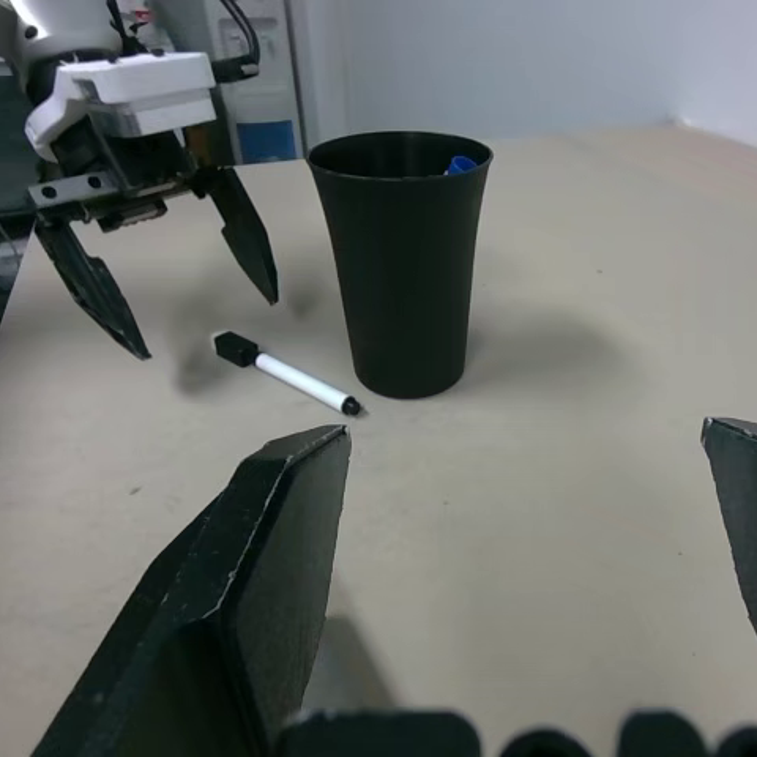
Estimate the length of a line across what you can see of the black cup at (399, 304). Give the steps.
Actual span ≈ 12.1 cm
Edges: (399, 133), (399, 398)
Apparent span = 398 − 133 = 265 px
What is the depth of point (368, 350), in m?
0.283
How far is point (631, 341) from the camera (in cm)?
34.5
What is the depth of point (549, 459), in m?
0.262
